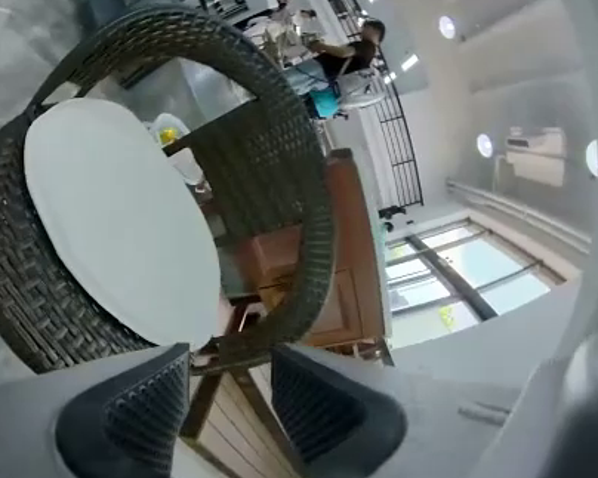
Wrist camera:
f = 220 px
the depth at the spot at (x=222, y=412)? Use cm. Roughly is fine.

Roughly 77 centimeters.

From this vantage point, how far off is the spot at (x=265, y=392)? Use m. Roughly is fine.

Somewhere near 1.00 meters.

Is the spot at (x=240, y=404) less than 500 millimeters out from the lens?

No.

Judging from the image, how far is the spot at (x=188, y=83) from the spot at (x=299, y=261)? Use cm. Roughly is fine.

My estimate is 91 centimeters.

